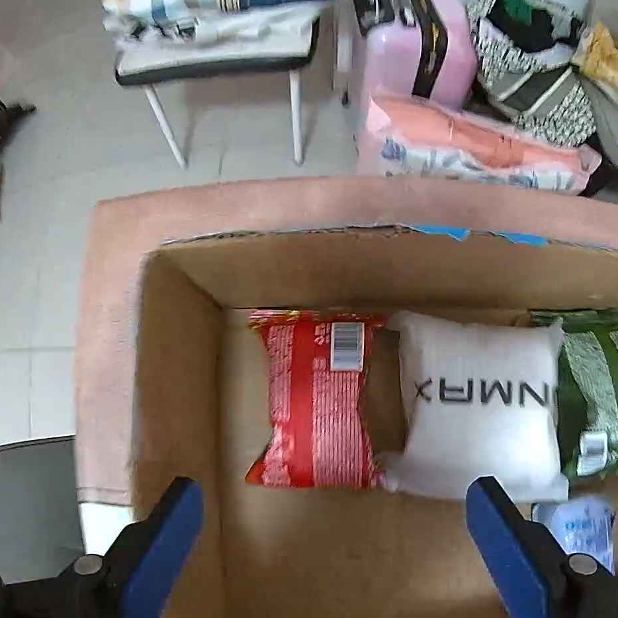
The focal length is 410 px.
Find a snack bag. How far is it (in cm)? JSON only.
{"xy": [316, 352], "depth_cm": 22.5}
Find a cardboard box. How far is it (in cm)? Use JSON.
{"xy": [309, 605], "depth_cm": 24.6}
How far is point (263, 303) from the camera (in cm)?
24.9
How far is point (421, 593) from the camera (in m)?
0.250
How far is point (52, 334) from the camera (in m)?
0.997
